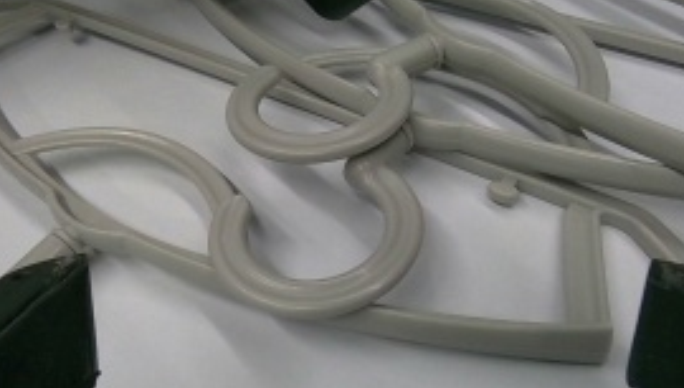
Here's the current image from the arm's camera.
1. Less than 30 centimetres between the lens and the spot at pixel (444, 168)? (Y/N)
Y.
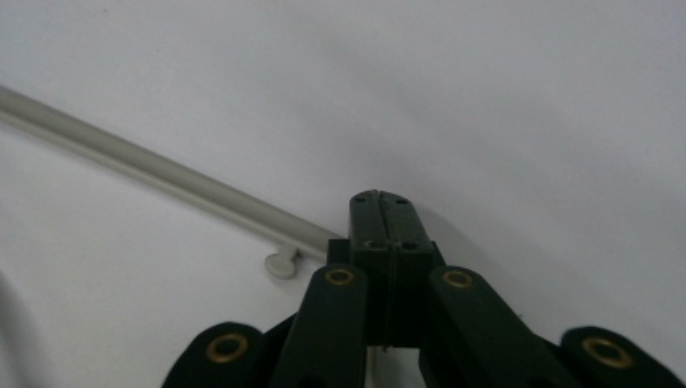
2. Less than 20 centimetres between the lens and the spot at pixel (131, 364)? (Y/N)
Y.
